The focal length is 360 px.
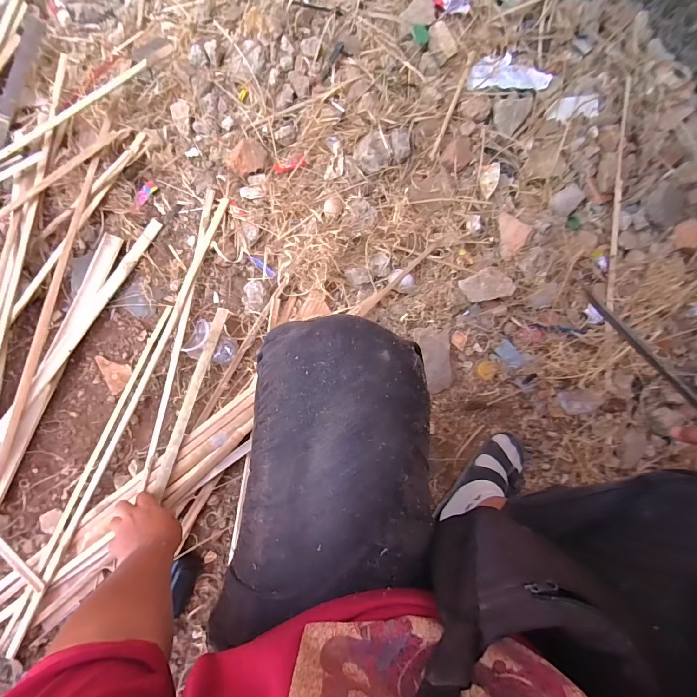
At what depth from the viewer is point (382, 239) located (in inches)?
29.43

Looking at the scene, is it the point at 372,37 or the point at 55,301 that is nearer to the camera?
the point at 55,301

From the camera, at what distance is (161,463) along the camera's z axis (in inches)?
25.21

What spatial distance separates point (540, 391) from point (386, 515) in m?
0.59

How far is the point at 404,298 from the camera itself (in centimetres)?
75.2

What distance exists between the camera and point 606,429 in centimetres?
75.0

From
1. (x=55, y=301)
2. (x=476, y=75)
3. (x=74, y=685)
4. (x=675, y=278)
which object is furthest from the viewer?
(x=476, y=75)

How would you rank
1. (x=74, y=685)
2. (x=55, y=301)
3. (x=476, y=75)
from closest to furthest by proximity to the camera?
(x=74, y=685) → (x=55, y=301) → (x=476, y=75)

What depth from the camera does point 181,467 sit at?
64.3 cm

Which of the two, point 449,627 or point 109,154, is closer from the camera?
point 449,627

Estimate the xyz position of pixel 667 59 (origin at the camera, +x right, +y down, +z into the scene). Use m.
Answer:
(0.745, -0.675, 0.891)

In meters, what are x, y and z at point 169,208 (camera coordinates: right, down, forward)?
(-0.368, -0.284, 0.737)

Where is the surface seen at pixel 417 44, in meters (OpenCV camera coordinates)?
(0.146, -0.647, 0.798)

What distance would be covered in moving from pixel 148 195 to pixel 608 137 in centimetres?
98.8

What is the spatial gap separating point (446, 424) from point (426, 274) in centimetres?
32.1

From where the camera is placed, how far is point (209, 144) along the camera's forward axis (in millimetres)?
744

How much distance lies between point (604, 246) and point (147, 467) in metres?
1.03

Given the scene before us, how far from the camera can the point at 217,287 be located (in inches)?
29.07

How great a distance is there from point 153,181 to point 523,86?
81.7 cm

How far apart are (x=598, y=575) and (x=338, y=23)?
3.482 feet

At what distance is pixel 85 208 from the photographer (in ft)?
2.21

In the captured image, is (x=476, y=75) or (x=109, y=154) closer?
(x=109, y=154)

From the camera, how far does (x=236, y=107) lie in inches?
29.89
